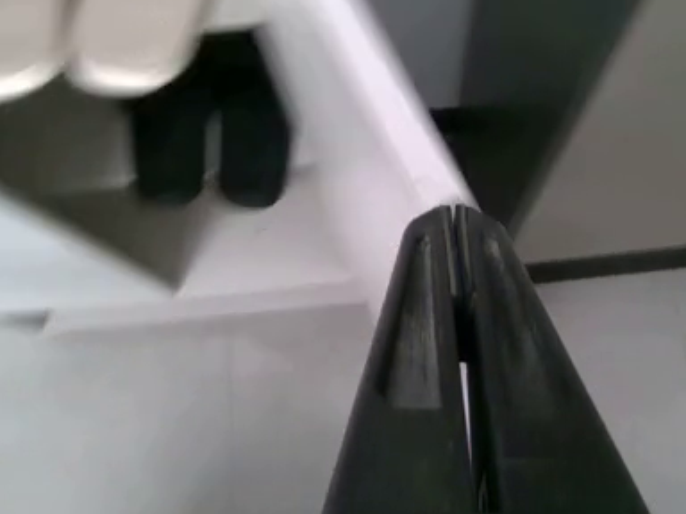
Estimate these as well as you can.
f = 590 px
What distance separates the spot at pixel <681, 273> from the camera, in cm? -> about 97 cm
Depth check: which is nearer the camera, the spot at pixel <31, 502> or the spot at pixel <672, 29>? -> the spot at pixel <672, 29>
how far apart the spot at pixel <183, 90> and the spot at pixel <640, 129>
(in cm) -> about 46 cm
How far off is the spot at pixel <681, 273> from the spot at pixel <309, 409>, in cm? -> about 68 cm
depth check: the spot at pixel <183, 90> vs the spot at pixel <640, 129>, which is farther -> the spot at pixel <183, 90>
